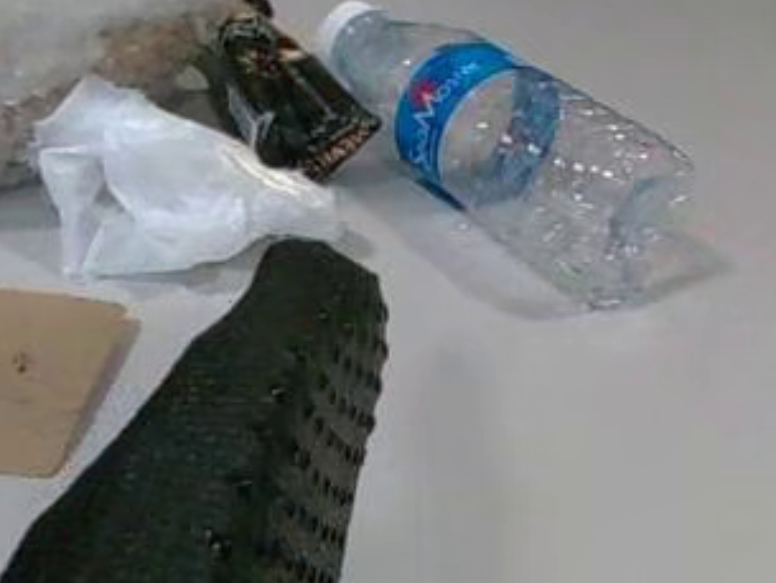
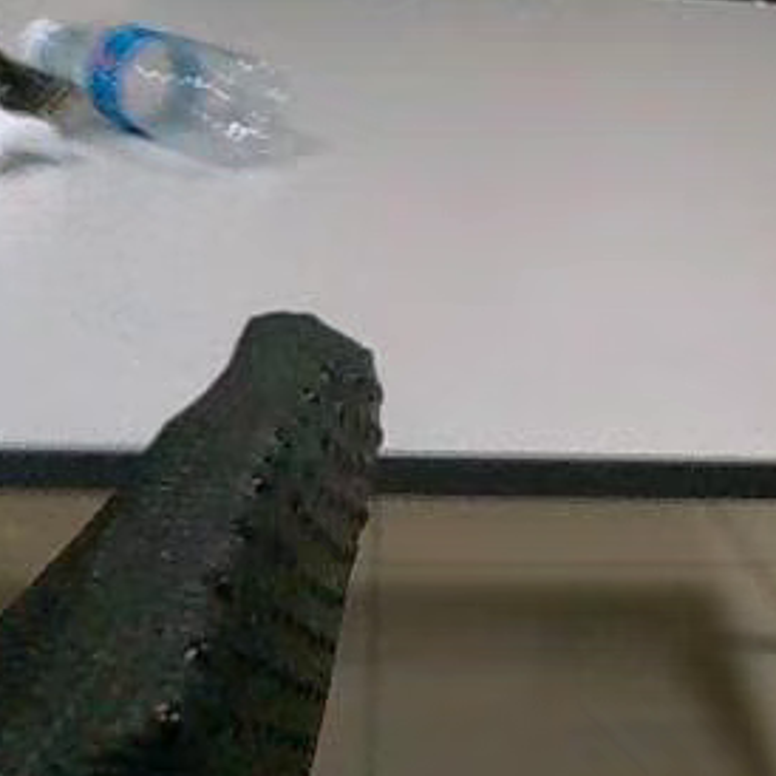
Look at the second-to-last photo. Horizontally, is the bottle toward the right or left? right
